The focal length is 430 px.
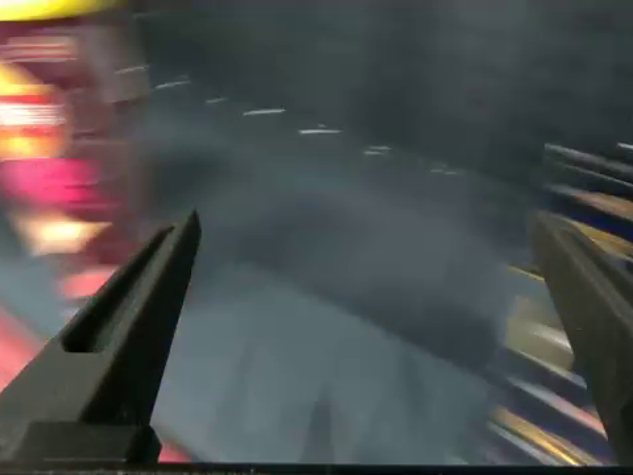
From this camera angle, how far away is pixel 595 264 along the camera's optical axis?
97 mm

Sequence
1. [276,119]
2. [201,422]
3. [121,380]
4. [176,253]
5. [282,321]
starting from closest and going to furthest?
1. [121,380]
2. [176,253]
3. [201,422]
4. [282,321]
5. [276,119]

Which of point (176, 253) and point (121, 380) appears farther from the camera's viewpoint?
point (176, 253)

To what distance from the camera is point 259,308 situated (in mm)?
334

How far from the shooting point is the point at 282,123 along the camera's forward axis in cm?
46.2

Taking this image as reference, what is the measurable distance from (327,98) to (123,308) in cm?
36.1

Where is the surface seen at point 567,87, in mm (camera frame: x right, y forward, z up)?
(177, 293, 106)

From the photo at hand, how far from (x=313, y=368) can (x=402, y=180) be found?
0.654ft

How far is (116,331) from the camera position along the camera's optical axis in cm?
8.1

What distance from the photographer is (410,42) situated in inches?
13.47

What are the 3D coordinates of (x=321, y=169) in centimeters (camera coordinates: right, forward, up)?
(0.6, 45.7, 7.2)

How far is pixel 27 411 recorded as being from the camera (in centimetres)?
6.5

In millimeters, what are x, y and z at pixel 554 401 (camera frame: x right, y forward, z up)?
(106, 186, -73)

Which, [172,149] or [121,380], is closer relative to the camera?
[121,380]

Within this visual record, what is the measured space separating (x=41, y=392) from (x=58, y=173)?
192 millimetres

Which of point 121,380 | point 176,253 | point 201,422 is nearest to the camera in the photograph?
point 121,380

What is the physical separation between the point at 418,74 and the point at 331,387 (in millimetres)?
253

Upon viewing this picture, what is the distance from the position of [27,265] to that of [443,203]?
1.173 feet

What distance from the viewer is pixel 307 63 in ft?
1.35

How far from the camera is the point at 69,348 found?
7.9 cm

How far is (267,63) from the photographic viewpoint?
0.44 meters

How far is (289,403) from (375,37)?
29.4 centimetres

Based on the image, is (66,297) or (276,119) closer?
(66,297)
